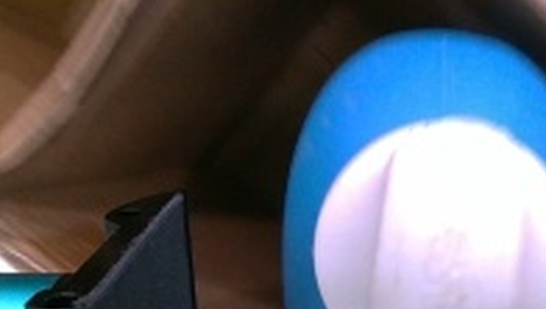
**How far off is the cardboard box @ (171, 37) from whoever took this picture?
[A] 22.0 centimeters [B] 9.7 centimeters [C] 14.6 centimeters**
C

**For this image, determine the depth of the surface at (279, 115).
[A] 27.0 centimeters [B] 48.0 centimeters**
A

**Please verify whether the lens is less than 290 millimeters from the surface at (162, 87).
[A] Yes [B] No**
A

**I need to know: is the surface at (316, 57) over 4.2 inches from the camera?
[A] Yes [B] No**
A

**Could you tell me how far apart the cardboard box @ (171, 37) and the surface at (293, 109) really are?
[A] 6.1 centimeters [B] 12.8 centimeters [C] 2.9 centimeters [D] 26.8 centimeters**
B

